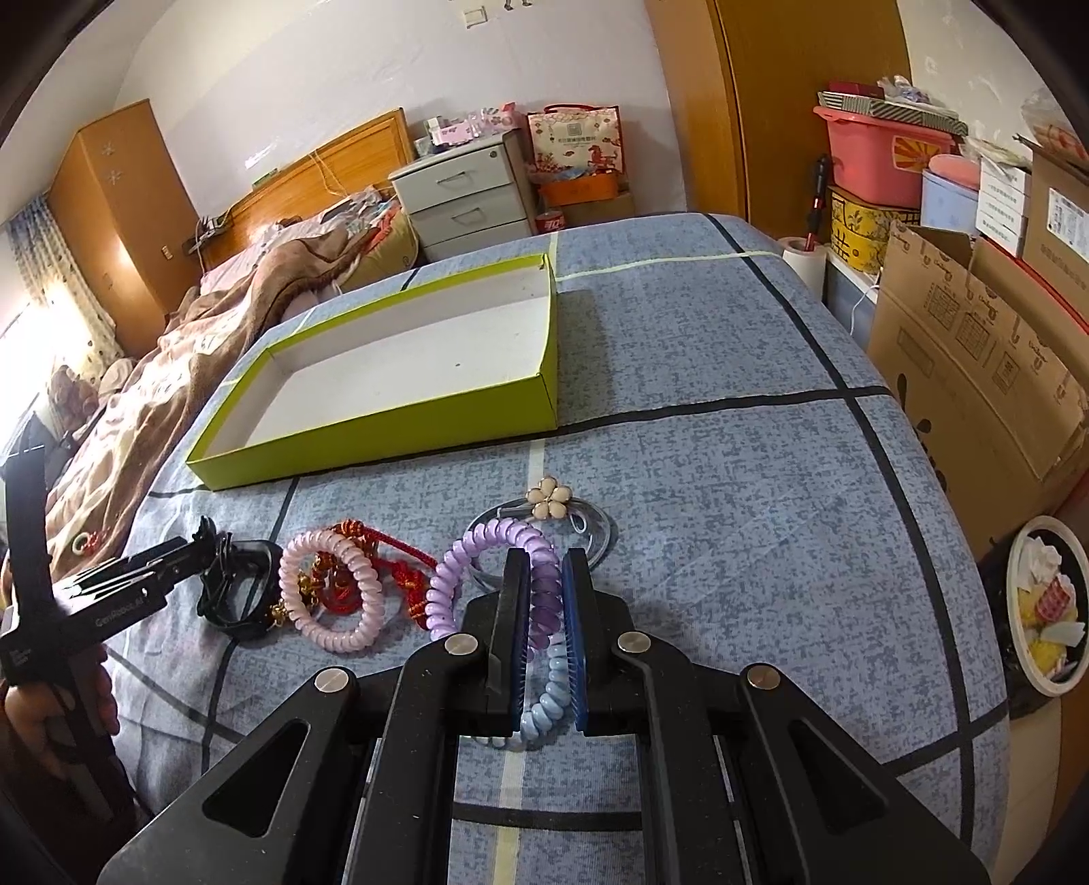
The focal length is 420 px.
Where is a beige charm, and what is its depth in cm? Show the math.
Pixel: (550, 499)
Edge pixels: (526, 493), (566, 505)
Apparent size = √((566 − 526)² + (505 − 493)²) = 42 px
Real size ≈ 1.6 cm
Depth = focal length × real size / apparent size = 420 × 1.6 / 42 = 16.0 cm
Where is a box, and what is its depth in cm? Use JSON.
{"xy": [451, 361], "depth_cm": 26.1}
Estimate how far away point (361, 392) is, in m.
0.270
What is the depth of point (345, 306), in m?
0.410
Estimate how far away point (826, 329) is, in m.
0.197
